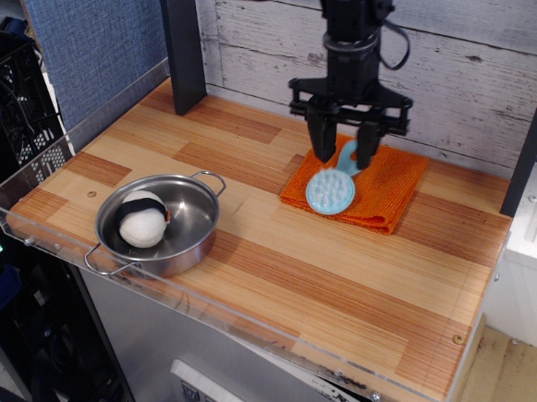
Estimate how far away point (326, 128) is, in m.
0.477
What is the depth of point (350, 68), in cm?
42.2
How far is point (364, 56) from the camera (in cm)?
41.8
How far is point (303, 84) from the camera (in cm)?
46.1
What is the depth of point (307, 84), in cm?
46.1
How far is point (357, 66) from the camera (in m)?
0.418
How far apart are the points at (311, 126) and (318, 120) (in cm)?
1.0
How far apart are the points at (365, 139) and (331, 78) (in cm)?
5.6
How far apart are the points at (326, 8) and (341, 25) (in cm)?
2.1
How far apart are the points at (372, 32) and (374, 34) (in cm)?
0.2
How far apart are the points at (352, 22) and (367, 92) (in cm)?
6.4
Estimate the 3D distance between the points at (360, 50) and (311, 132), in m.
0.090
